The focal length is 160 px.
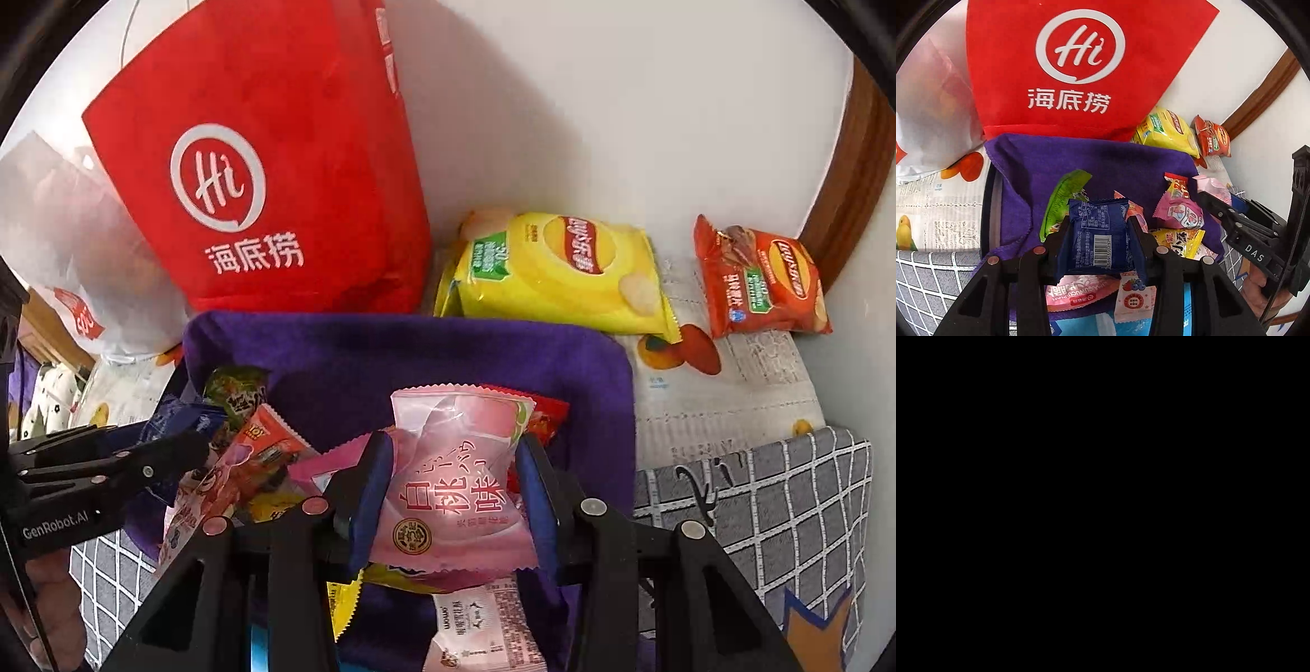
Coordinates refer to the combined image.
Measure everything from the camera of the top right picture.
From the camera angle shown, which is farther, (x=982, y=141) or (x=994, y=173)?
(x=982, y=141)

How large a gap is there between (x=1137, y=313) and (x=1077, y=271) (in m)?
0.060

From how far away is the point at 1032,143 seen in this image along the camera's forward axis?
0.189m

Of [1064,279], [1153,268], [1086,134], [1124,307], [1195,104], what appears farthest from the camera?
[1195,104]

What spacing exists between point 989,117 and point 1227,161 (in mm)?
719

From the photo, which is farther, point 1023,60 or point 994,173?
point 994,173

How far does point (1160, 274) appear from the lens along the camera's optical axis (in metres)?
0.063

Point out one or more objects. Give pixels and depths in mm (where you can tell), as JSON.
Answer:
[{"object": "yellow wrapper", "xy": [1182, 240], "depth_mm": 145}, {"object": "small berry-printed sachet", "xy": [1133, 294], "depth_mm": 95}, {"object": "green wrapper", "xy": [1061, 199], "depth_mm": 150}, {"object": "purple-lined tray", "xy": [1077, 159], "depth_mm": 220}, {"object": "pink round-labelled packet", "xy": [1077, 292], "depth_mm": 116}, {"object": "white plastic bag", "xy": [930, 108]}]

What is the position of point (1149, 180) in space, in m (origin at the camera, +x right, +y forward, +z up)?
(0.079, 0.247, -0.001)

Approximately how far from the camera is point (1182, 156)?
0.885 ft

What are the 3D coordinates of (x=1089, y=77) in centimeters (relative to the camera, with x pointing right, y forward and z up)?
(-1.1, 14.1, 10.6)

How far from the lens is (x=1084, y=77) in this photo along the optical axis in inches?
5.52

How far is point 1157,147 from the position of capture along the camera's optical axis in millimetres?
273

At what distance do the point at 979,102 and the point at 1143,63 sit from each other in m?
0.185

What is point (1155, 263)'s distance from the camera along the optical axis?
0.070m

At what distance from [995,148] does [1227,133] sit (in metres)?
0.626

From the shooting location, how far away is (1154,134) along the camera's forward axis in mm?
261

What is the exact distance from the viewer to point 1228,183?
0.360 meters
